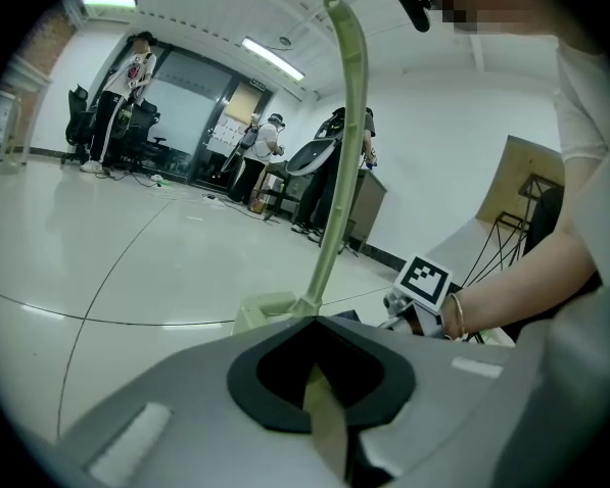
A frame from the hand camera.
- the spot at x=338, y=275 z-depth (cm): 63
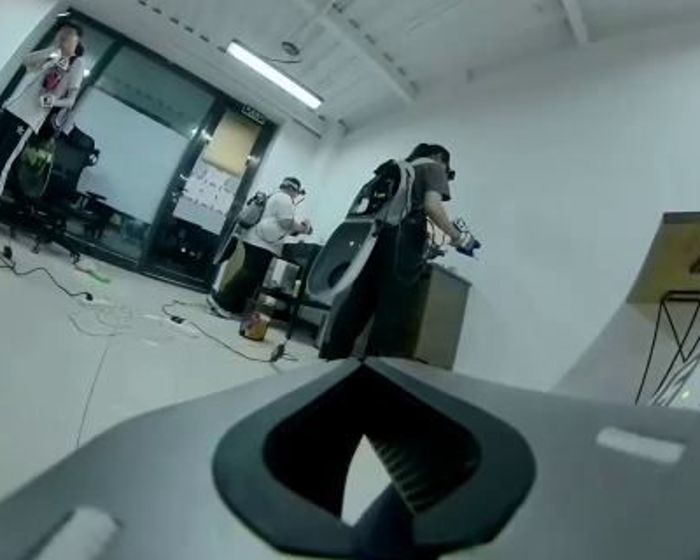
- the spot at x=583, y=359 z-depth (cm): 106
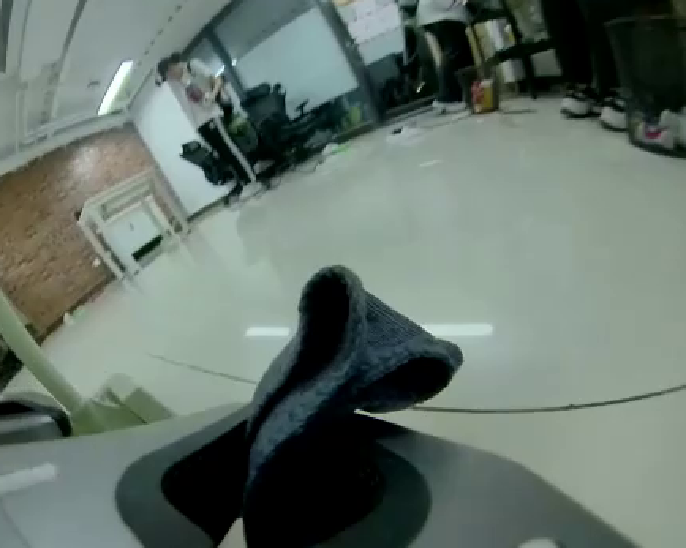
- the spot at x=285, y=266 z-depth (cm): 46
